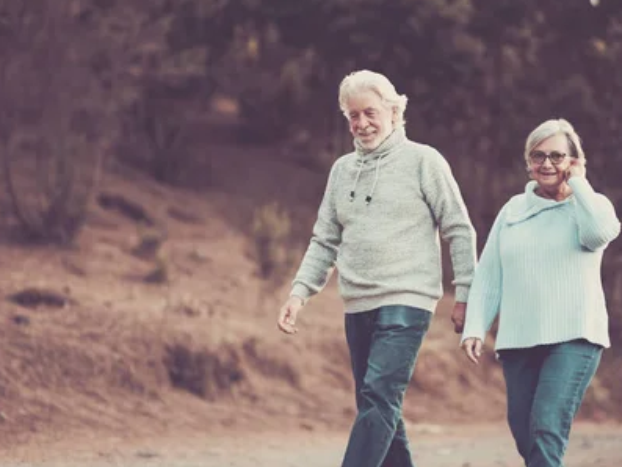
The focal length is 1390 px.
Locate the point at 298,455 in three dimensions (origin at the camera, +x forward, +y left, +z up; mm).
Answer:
(13163, 119, -2103)

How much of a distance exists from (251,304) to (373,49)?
512 cm

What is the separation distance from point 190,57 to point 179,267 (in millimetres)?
4559

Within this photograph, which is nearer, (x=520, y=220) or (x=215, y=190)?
(x=520, y=220)

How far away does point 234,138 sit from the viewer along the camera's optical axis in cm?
2760

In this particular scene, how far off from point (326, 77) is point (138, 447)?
11.5 meters

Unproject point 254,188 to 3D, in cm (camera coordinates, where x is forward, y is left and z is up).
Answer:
(2465, 100, 79)

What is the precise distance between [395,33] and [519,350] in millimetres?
15171

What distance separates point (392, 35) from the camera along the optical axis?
21365 millimetres

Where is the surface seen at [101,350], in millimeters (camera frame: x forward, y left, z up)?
(14904, 2240, -1247)

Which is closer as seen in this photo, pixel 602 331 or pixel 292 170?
pixel 602 331

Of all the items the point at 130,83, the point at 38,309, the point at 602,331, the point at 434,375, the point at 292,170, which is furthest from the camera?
the point at 292,170

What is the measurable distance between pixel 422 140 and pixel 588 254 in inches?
660

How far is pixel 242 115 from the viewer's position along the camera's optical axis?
89.6ft

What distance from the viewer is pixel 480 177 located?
78.8 feet

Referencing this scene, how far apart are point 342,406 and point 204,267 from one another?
3956 mm

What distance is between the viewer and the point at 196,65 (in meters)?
22.3

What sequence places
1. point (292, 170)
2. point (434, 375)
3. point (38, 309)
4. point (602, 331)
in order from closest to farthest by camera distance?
point (602, 331) < point (38, 309) < point (434, 375) < point (292, 170)

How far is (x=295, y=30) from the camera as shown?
2222 centimetres

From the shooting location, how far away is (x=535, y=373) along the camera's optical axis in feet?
21.7

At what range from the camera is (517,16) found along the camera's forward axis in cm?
2175

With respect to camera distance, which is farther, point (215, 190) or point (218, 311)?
point (215, 190)

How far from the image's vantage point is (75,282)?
17.1 m
